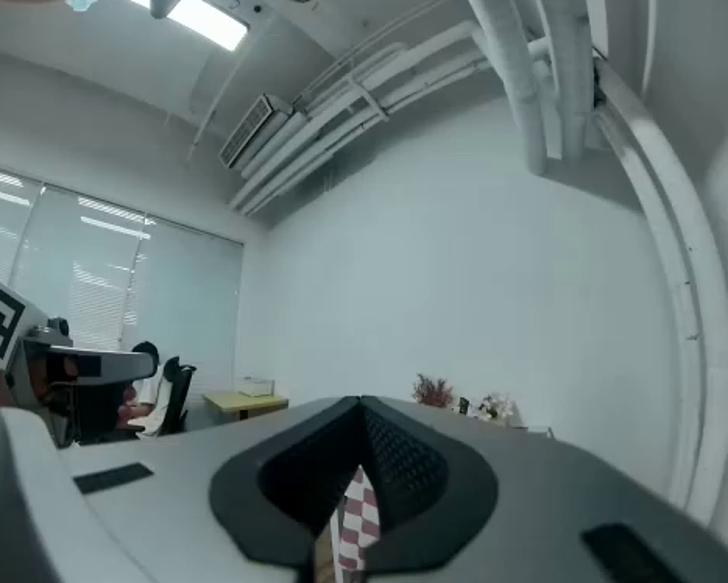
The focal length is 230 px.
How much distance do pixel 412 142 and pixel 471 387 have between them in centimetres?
166.7

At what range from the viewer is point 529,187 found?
1020 mm

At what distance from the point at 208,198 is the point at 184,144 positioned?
0.746 meters

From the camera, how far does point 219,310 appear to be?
2.193 metres

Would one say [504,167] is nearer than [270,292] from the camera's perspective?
Yes

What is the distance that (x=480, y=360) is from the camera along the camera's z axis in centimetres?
106.5

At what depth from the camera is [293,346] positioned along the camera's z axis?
2020 millimetres

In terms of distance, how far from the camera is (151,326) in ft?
5.526

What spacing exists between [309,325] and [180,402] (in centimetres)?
115.2

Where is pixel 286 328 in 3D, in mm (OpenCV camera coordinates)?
(-732, 348, 2147)

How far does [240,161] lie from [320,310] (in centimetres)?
164.9

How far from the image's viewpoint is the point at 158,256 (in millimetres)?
1798

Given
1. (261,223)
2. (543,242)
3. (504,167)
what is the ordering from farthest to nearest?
(261,223) → (504,167) → (543,242)

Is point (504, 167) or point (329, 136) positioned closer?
point (504, 167)

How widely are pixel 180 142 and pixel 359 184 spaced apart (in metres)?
2.187

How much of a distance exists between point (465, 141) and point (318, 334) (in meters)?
1.741

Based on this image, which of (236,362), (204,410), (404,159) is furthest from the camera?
(236,362)

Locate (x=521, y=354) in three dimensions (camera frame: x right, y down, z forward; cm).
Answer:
(71.7, 29.2, 95.0)

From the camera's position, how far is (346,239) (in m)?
1.819

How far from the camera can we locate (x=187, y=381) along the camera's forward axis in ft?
4.553

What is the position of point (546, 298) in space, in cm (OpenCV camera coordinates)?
(82.6, 3.8, 92.0)

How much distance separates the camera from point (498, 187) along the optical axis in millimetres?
1129

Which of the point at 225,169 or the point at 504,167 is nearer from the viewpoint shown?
the point at 504,167
